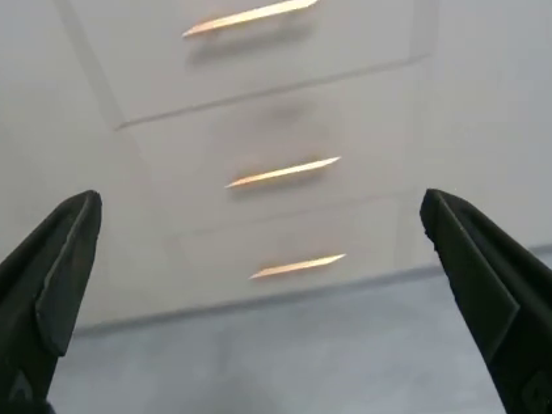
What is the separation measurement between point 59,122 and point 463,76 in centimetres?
54.1

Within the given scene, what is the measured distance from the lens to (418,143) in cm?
67.7

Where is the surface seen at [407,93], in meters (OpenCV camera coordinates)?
(0.177, -0.155, 0.607)

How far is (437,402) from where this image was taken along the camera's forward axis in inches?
31.74

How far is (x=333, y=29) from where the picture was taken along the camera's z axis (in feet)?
1.708

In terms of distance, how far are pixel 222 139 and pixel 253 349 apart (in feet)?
1.555

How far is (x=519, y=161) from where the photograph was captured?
2.442 feet

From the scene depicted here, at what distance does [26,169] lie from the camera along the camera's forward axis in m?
0.575

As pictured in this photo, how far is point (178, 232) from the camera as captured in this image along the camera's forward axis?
71.9 centimetres

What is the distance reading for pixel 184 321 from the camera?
93.0 centimetres

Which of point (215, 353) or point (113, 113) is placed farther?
point (215, 353)

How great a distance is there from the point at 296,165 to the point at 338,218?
6.02 inches

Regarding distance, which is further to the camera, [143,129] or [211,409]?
[211,409]

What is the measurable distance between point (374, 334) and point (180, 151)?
538 mm

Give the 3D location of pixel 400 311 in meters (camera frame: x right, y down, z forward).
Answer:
(0.248, 0.211, 0.891)

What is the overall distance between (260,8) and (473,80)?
317 millimetres

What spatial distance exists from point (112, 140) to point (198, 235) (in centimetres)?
23.4

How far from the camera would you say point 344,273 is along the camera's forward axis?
0.911 m

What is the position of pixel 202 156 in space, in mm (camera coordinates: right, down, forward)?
(-109, -74, 622)

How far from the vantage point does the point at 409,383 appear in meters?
0.824

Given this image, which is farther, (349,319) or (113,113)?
(349,319)
